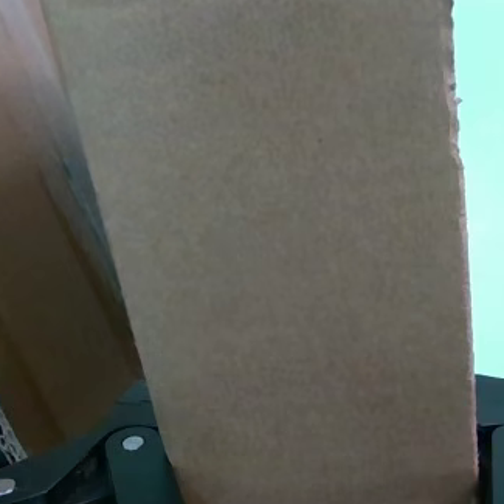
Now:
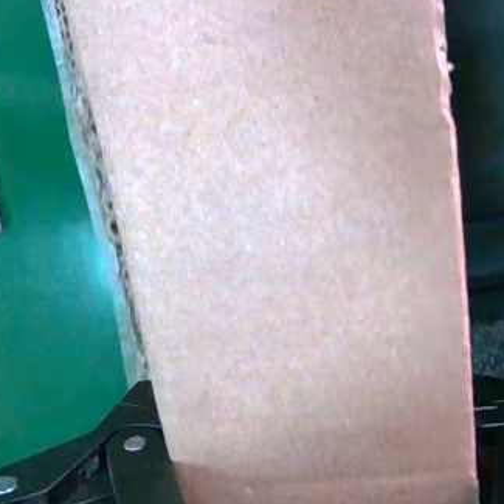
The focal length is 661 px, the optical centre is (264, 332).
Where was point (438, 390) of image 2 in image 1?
moved
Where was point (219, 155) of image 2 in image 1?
moved
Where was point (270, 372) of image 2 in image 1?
moved
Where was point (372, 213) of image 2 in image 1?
moved
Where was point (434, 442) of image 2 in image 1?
moved
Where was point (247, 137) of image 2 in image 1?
moved
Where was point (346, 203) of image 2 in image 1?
moved
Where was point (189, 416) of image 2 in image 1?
moved
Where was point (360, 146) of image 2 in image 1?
moved
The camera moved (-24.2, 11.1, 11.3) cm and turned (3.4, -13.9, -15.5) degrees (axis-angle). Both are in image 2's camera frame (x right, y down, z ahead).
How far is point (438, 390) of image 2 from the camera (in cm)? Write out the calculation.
Match in image 1: it moved, so can't triangulate
Depth by eye ≈ 11.0 cm
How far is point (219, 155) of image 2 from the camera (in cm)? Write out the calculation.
Match in image 1: it moved, so can't triangulate
Depth by eye ≈ 10.0 cm
